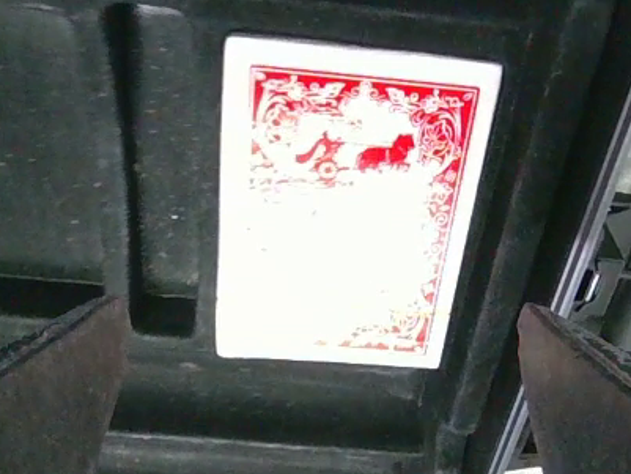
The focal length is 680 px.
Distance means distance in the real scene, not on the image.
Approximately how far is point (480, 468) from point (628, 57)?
132 mm

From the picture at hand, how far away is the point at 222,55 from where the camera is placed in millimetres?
162

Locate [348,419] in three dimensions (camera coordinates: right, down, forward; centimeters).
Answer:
(1.2, 6.5, 24.1)

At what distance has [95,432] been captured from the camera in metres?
0.133

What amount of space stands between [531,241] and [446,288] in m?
0.032

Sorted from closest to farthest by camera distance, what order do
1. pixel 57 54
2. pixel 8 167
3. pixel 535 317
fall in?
pixel 535 317, pixel 57 54, pixel 8 167

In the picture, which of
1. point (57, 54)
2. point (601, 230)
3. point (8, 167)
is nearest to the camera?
point (601, 230)

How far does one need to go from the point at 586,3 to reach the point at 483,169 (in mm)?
50

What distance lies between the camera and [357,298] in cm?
19.6

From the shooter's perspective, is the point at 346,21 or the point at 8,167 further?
the point at 8,167

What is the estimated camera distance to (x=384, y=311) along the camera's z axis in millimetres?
197

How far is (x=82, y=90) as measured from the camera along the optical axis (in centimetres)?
18.5

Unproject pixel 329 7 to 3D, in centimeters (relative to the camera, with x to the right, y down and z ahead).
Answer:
(0.3, -5.2, 15.3)

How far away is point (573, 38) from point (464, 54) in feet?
0.087

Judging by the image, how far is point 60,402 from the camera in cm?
11.7

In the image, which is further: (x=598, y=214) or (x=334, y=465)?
(x=334, y=465)

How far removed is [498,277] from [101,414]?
3.97 inches

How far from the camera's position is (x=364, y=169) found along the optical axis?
0.562 ft

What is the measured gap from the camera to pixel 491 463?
20.3 centimetres

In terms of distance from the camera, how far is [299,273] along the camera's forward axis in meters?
0.191

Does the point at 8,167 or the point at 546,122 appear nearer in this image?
the point at 546,122

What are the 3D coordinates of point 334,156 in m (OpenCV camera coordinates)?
(0.005, -0.020, 0.170)

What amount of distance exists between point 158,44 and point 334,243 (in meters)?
0.069
